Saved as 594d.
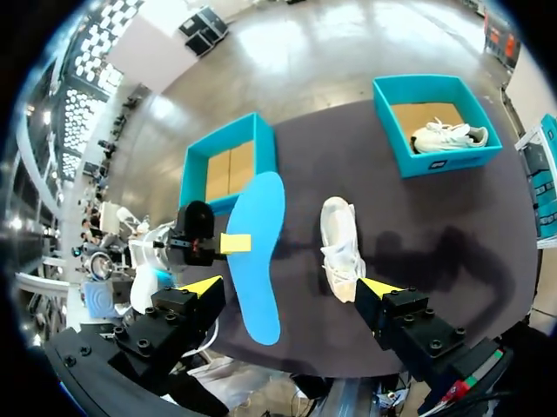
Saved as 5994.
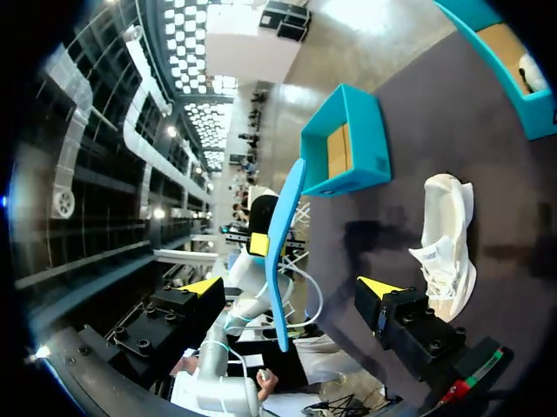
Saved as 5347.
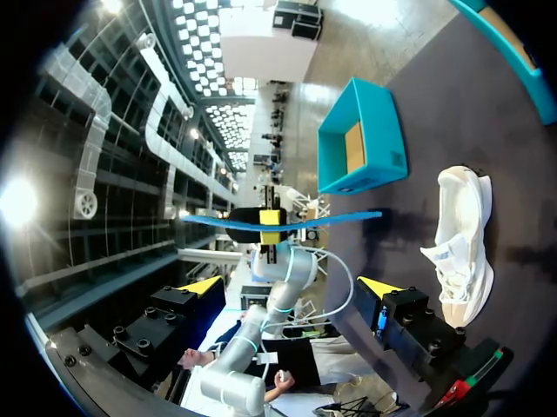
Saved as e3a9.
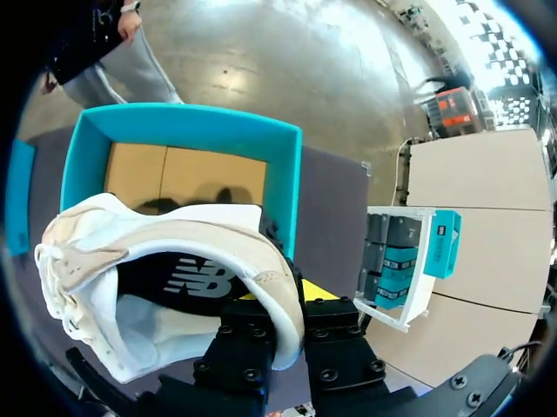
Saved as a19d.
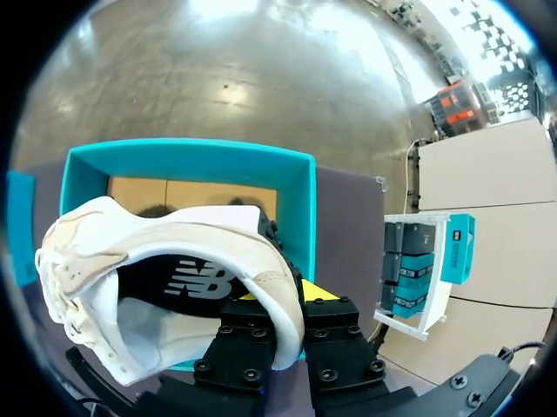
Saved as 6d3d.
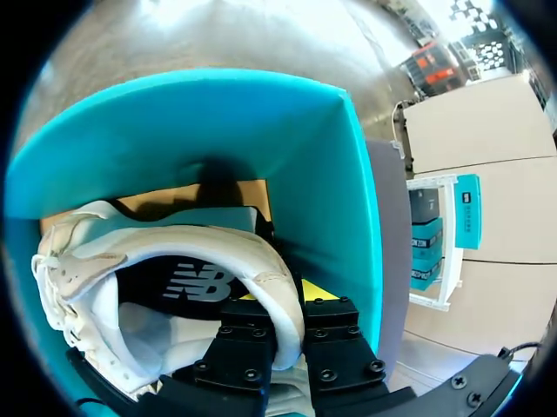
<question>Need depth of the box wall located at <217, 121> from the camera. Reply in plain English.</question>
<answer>The camera is separated from the box wall located at <217, 121> by 78mm.</answer>
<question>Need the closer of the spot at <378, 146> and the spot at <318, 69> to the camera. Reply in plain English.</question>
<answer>Of the spot at <378, 146> and the spot at <318, 69>, the camera is closer to the spot at <378, 146>.</answer>
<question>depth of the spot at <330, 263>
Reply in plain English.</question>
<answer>Looking through the camera, the spot at <330, 263> is about 117mm away.</answer>
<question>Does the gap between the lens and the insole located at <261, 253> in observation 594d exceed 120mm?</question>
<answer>Yes.</answer>
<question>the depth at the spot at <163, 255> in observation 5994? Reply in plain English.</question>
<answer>The distance from the camera to the spot at <163, 255> in observation 5994 is 5790mm.</answer>
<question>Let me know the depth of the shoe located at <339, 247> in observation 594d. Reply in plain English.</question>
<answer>The depth of the shoe located at <339, 247> in observation 594d is 366mm.</answer>
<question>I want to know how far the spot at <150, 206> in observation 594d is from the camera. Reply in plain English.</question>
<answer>The spot at <150, 206> in observation 594d appears at a camera distance of 2540mm.</answer>
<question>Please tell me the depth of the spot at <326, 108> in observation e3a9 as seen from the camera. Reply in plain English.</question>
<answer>The depth of the spot at <326, 108> in observation e3a9 is 1411mm.</answer>
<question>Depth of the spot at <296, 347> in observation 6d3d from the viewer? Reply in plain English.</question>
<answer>The spot at <296, 347> in observation 6d3d lies at roughly 68mm from the camera.</answer>
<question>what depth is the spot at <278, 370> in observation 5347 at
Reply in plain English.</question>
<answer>The z-distance from the camera to the spot at <278, 370> in observation 5347 is 720mm.</answer>
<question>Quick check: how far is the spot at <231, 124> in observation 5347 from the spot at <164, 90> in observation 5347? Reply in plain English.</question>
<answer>The actual distance between the spot at <231, 124> in observation 5347 and the spot at <164, 90> in observation 5347 is close to 3909mm.</answer>
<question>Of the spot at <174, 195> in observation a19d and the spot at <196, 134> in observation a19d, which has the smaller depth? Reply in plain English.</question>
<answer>Between the spot at <196, 134> in observation a19d and the spot at <174, 195> in observation a19d, the nearer to the camera turns out to be the spot at <174, 195> in observation a19d.</answer>
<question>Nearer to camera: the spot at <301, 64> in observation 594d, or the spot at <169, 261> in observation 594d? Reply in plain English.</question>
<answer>In the depth comparison of the spot at <301, 64> in observation 594d and the spot at <169, 261> in observation 594d, the closer one is the spot at <169, 261> in observation 594d.</answer>
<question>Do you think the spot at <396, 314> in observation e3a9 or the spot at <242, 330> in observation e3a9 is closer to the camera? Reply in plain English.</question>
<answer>Measured from the camera, the closer of the spot at <396, 314> in observation e3a9 and the spot at <242, 330> in observation e3a9 is the spot at <242, 330> in observation e3a9.</answer>
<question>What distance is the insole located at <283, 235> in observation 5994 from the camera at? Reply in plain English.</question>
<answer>The scene depth at the insole located at <283, 235> in observation 5994 is 180mm.</answer>
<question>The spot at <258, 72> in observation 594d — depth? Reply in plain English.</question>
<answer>From where the picture was taken, the spot at <258, 72> in observation 594d is about 2059mm away.</answer>
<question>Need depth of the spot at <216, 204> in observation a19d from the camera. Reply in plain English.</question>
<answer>The spot at <216, 204> in observation a19d appears at a camera distance of 307mm.</answer>
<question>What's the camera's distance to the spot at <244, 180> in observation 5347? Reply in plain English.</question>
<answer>The spot at <244, 180> in observation 5347 has a depth from the camera of 8039mm.</answer>
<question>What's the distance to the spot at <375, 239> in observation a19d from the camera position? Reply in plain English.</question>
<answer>The spot at <375, 239> in observation a19d has a depth from the camera of 463mm.</answer>
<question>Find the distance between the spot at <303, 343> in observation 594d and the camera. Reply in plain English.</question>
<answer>The spot at <303, 343> in observation 594d is at a depth of 497mm.</answer>
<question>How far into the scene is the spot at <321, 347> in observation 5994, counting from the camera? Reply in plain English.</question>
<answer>The distance between the lens and the spot at <321, 347> in observation 5994 is 940mm.</answer>
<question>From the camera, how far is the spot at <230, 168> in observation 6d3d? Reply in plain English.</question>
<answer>The distance from the camera to the spot at <230, 168> in observation 6d3d is 148mm.</answer>
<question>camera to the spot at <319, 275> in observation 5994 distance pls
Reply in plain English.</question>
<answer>The spot at <319, 275> in observation 5994 lies at roughly 856mm from the camera.</answer>
